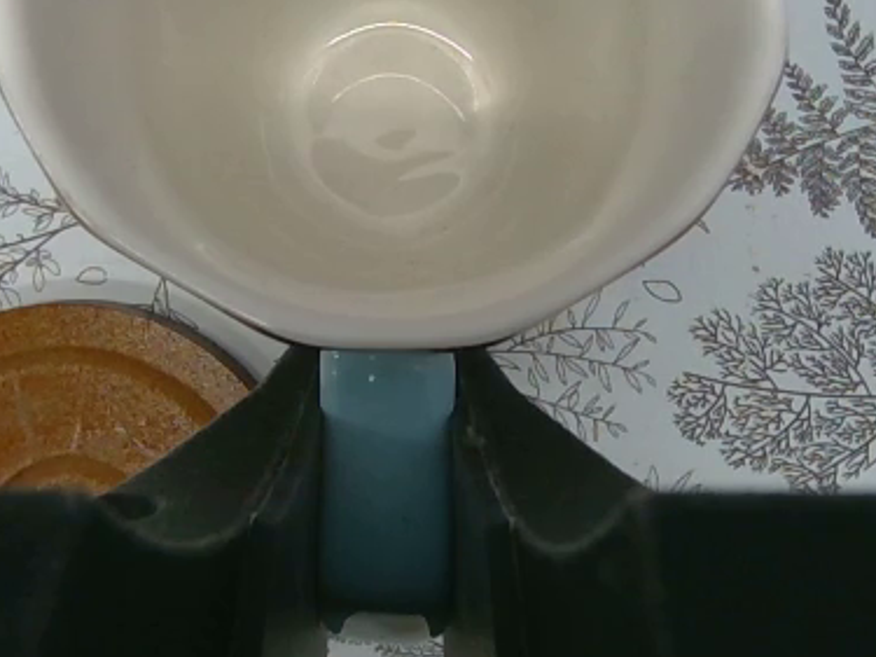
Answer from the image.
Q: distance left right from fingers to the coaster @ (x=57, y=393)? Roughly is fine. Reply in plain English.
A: The left-right offset of the coaster @ (x=57, y=393) with respect to the end effector is 7 centimeters to the left.
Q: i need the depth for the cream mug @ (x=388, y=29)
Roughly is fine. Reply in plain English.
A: The estimated depth of the cream mug @ (x=388, y=29) from the camera is 14 centimeters.
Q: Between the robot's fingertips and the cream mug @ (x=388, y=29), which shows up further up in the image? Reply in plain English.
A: The cream mug @ (x=388, y=29) is further up in the image.
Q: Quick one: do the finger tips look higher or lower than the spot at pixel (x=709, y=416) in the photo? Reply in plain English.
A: In the photo, the finger tips appear higher than the spot at pixel (x=709, y=416).
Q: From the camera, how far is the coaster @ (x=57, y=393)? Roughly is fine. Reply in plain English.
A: In camera coordinates, the coaster @ (x=57, y=393) has a depth of 20 centimeters.
